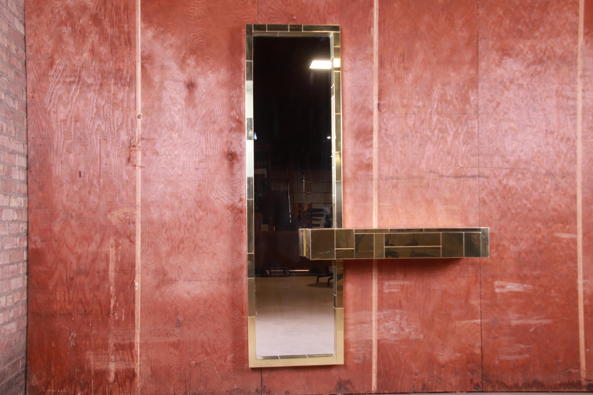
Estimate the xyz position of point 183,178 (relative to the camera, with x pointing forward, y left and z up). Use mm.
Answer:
(1881, 553, 94)

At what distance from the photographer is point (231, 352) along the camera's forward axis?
1.88 meters

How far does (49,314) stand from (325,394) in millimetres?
1393

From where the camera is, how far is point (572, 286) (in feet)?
6.37

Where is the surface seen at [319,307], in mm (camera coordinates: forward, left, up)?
(1854, -112, -529)

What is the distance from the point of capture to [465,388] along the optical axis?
1.91 metres

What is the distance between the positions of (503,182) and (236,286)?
144cm

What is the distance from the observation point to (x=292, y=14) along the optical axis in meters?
1.91

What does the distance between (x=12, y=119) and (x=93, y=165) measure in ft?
1.28

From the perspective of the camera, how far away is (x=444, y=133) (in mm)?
1935

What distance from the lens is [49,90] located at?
1.86 m

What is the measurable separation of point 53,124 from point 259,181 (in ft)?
3.39

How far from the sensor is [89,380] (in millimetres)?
1847

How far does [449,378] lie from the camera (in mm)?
1912

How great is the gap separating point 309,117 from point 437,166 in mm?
691

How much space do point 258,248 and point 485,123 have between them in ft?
4.25

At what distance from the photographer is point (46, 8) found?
6.11 feet

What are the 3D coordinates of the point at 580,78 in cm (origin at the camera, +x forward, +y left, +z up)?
(196, -145, 61)
